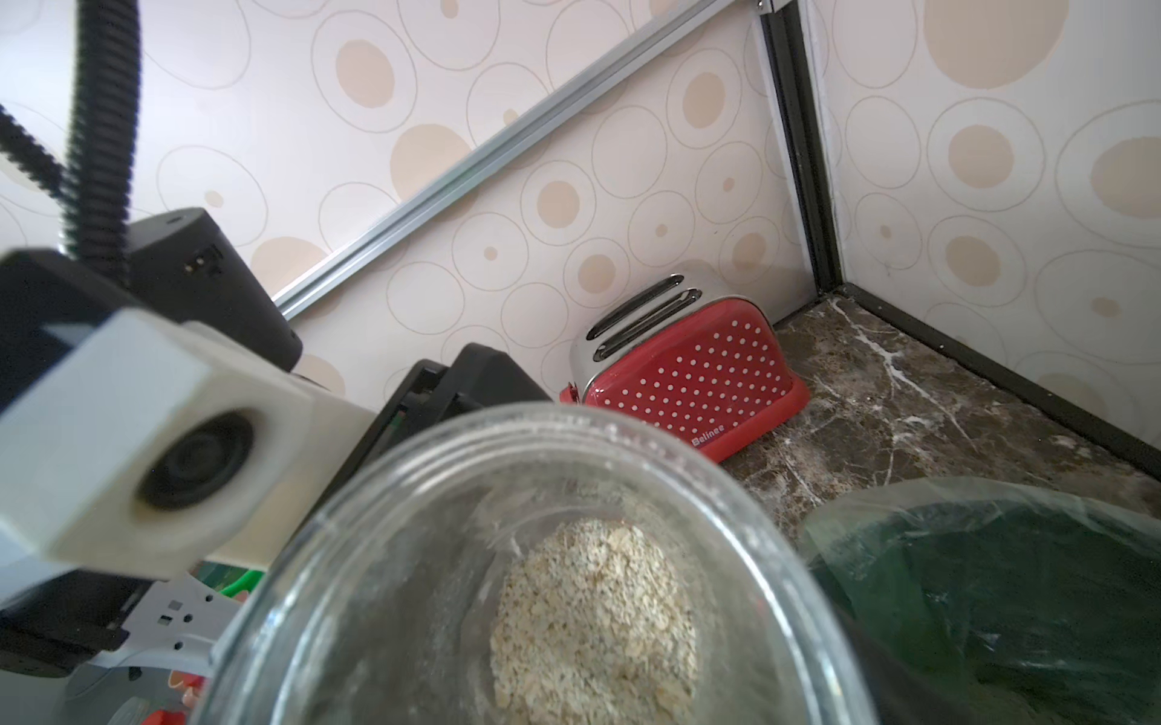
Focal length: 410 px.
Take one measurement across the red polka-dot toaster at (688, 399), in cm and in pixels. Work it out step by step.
True size ≈ 22.9 cm
Edges: (627, 301), (725, 457)
Size in the image = √((725 - 627)² + (457 - 301)²) = 184 px
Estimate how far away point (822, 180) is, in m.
0.577
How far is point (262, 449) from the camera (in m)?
0.077
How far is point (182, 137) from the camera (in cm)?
43.4
